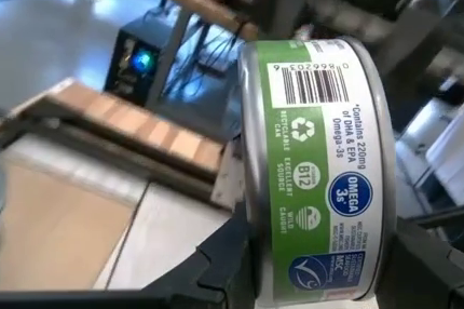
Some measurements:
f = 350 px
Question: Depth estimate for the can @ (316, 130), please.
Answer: Approximately 7.9 centimeters.

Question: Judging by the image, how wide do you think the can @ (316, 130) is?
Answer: My estimate is 3.4 centimeters.

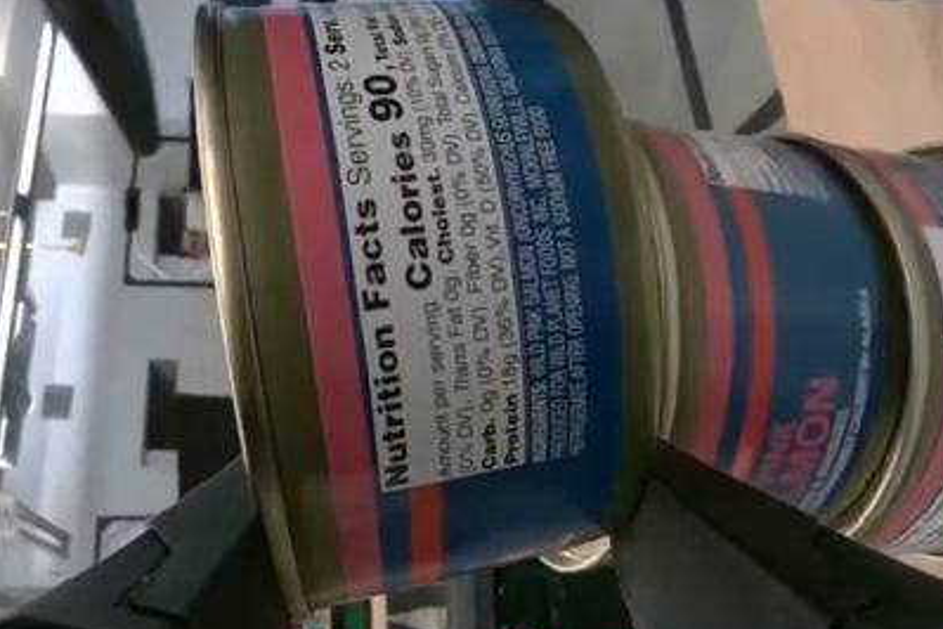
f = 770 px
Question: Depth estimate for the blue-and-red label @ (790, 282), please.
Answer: Approximately 11.0 centimeters.

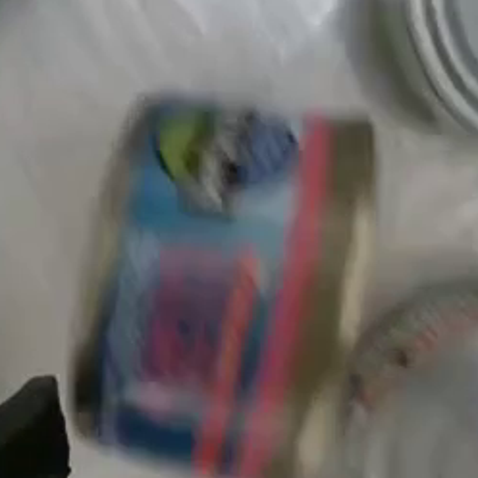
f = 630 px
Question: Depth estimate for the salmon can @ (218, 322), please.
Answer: Approximately 10.3 centimeters.

